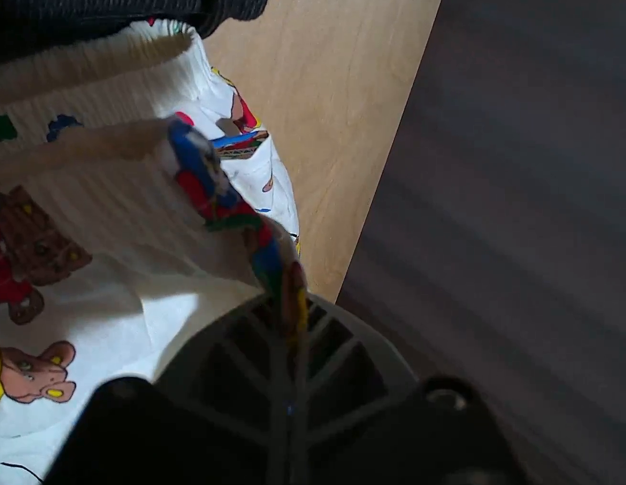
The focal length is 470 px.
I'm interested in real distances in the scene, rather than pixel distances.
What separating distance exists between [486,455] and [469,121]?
2.806 ft

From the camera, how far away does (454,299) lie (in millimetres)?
1068

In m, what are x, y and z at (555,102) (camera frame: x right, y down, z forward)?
(0.397, -0.220, 0.721)

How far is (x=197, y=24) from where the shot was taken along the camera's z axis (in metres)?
0.137

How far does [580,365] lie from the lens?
91.2cm

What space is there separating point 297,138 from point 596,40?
2.065 ft

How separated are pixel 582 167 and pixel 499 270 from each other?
281 mm

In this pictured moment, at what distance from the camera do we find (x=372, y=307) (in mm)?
1290

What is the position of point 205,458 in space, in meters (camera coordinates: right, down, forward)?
(-0.015, 0.031, 0.067)

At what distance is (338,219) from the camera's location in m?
0.365

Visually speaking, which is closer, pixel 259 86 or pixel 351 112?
pixel 259 86

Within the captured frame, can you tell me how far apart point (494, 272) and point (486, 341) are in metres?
0.188

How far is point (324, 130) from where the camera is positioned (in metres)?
0.267

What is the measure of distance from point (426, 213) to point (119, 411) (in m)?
0.983

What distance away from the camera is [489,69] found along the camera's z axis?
772 millimetres

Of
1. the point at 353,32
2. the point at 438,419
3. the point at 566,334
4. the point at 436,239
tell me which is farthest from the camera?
the point at 436,239

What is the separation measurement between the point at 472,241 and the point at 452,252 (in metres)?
0.061

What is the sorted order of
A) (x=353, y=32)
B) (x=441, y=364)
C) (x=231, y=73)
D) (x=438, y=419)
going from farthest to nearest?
(x=441, y=364), (x=353, y=32), (x=231, y=73), (x=438, y=419)

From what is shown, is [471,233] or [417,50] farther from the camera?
[471,233]

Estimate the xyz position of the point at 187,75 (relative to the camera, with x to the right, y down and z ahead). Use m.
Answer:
(-0.041, -0.054, 0.144)

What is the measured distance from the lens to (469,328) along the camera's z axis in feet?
3.525

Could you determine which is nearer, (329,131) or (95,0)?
(95,0)

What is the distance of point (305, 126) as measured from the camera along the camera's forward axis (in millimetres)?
250
